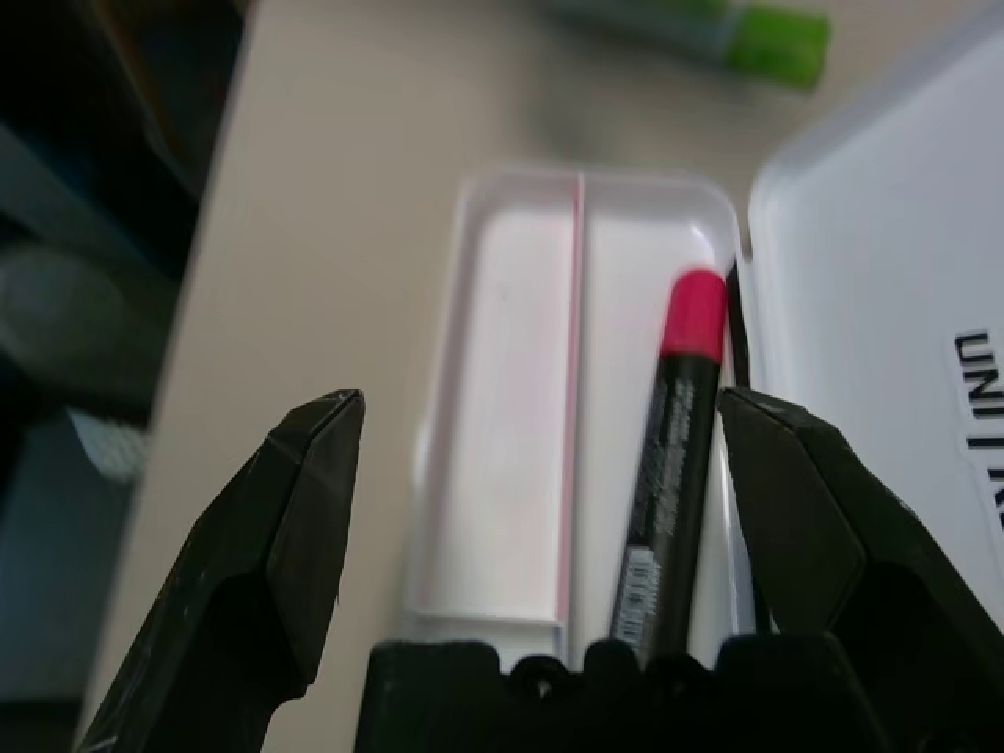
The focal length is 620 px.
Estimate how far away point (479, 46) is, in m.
0.24
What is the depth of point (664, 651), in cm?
13.6
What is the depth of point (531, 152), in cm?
22.0
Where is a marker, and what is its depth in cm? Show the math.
Position in the image: (667, 441)
Edges: (640, 461), (706, 470)
Apparent size = √((706 - 640)² + (470 - 461)²) = 67 px
Actual size ≈ 1.6 cm
Depth = focal length · actual size / apparent size = 620 · 1.6 / 67 = 14.8 cm
